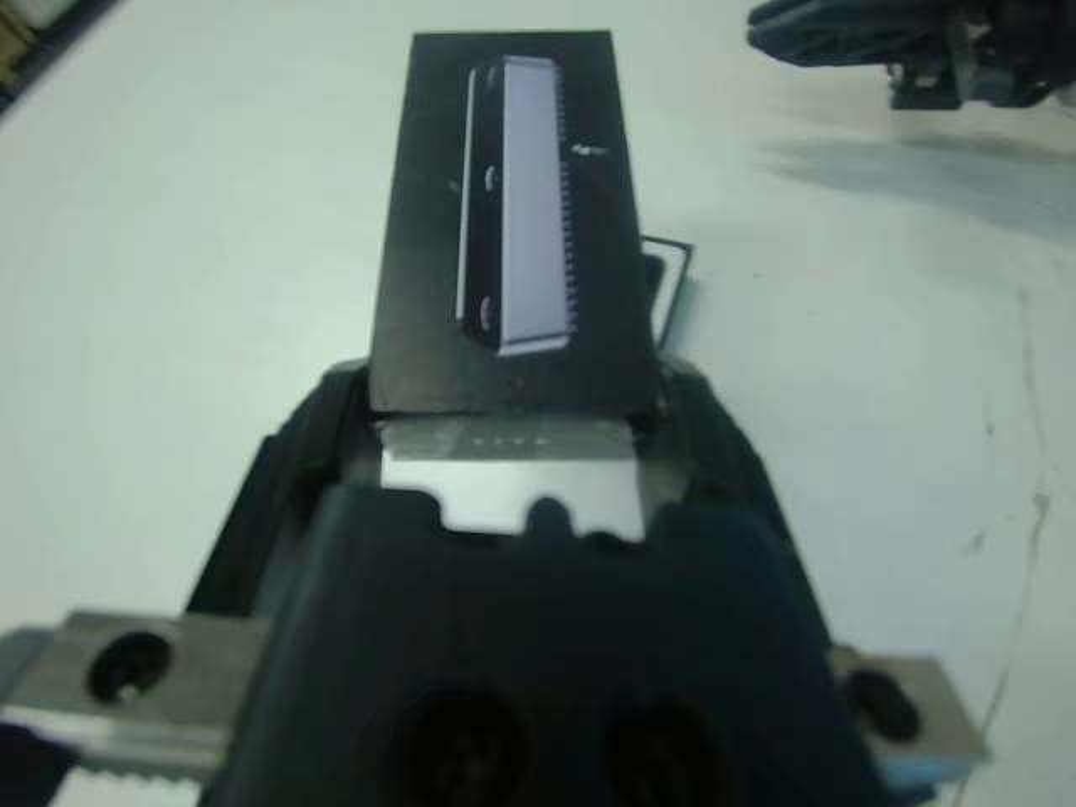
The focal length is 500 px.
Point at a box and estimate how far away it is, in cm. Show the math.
Position in the image: (513, 306)
Edges: (389, 224), (636, 224)
Span in the image = 636 - 389 = 247 px
Physical span: about 5.3 cm
Depth = focal length * physical span / span in the image = 500 * 5.3 / 247 = 10.7 cm
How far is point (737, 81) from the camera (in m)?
0.309
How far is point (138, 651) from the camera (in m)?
0.052
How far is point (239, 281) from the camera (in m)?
0.300
